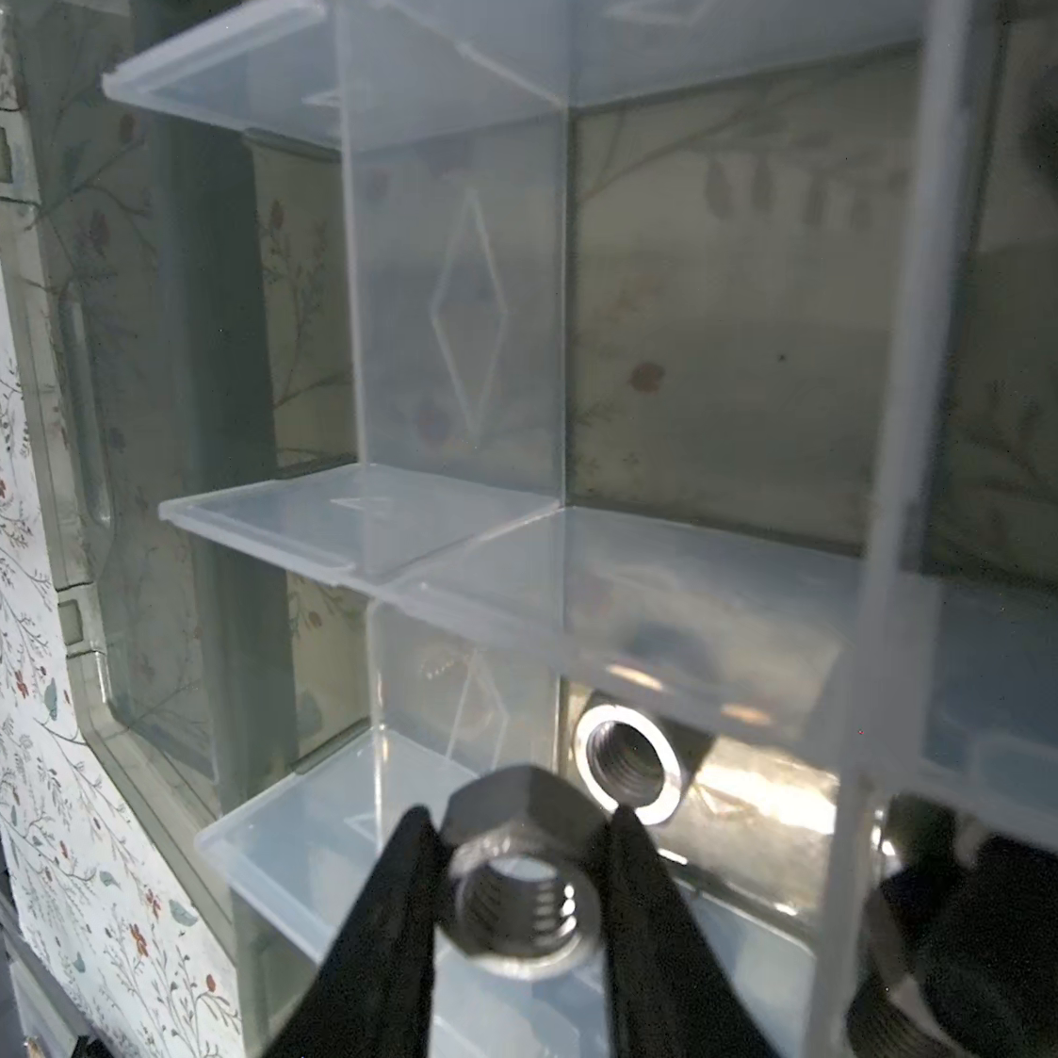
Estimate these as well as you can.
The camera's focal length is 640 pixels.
[request] Quick check: the silver nut at (x=520, y=824) wider than 0.03 meters?
[reply] no
[request] Tell me the distance from the viewpoint to the silver nut at (x=520, y=824).
[reply] It's 0.083 meters away.
